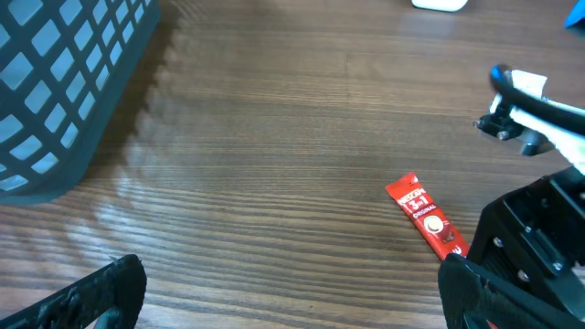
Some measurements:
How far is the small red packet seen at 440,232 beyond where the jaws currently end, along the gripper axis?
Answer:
about 14.0 centimeters
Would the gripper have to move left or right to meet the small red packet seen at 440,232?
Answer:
right
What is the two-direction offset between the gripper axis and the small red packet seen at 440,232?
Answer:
right: 13.2 centimeters, down: 9.8 centimeters
